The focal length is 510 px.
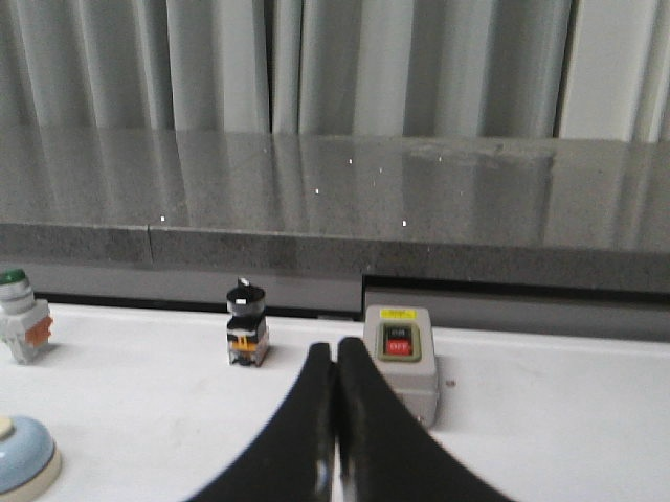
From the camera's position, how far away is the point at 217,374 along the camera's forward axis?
45.8cm

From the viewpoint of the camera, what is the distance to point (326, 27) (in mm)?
1044

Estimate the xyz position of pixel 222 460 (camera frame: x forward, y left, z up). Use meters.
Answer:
(0.366, 0.077, -0.156)

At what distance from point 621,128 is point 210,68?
2.778ft

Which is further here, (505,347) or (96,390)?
(505,347)

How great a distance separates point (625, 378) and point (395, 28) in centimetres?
80.6

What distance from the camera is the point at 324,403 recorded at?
0.085m

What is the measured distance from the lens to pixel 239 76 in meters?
1.081

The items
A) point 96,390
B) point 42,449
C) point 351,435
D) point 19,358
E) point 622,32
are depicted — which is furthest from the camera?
point 622,32

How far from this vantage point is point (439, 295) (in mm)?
534

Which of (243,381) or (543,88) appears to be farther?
(543,88)

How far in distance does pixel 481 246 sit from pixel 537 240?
5.9 cm

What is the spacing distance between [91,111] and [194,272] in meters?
0.839

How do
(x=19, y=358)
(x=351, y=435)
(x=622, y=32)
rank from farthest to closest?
(x=622, y=32) > (x=19, y=358) > (x=351, y=435)

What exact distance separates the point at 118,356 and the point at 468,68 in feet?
2.852

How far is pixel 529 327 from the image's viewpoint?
526 millimetres

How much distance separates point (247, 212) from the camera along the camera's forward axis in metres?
0.580

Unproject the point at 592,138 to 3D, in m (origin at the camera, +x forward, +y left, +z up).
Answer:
(1.037, -0.519, 0.200)

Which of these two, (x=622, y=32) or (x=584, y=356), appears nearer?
(x=584, y=356)

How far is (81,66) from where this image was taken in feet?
3.829

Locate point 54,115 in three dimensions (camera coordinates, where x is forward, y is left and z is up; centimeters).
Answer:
(120.4, 64.0, 28.6)

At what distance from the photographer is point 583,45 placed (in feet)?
3.220

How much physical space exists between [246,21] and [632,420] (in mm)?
944
